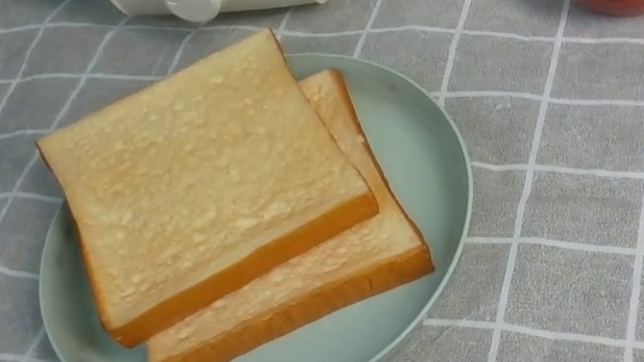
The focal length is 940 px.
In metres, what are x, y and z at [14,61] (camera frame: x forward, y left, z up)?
(0.545, 0.171, 0.067)

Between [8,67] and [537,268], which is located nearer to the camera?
[537,268]

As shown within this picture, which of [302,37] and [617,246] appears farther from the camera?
[302,37]

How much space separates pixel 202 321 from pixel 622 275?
0.534 feet

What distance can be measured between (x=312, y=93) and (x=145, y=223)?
0.10m

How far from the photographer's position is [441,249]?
0.38 m

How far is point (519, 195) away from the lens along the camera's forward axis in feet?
1.28

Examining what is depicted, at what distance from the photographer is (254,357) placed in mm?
375

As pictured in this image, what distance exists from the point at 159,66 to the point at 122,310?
176mm

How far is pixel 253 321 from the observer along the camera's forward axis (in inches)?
14.48

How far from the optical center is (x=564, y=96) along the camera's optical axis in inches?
16.44

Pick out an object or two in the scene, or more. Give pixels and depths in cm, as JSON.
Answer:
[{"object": "toast", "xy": [204, 182], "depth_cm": 39.2}]

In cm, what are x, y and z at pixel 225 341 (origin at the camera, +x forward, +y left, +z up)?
(36.9, 3.7, -6.2)

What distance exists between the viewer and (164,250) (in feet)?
1.24

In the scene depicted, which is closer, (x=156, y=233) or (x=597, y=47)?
(x=156, y=233)

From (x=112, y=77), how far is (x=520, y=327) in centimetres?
26.4

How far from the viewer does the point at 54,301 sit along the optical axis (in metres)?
0.41

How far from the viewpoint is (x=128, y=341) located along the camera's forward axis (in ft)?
1.21
